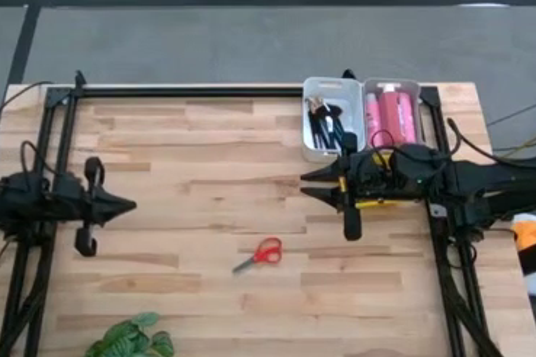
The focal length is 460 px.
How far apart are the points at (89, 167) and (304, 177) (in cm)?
40.8
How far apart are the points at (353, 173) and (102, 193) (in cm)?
45.9
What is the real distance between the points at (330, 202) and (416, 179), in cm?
16.1
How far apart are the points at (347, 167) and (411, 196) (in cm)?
11.5
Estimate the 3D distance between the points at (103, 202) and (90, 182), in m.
0.047
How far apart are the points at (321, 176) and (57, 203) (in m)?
0.486
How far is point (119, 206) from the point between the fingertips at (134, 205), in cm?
2.8
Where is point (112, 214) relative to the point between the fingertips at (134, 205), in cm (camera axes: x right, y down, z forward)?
-4.1, 1.6, -0.3
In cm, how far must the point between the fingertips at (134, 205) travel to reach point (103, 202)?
5.8
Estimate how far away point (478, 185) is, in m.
0.744
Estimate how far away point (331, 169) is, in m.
0.815
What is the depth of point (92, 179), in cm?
89.4
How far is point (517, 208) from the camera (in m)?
0.828
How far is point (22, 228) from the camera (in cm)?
89.9
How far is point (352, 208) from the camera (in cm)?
76.0
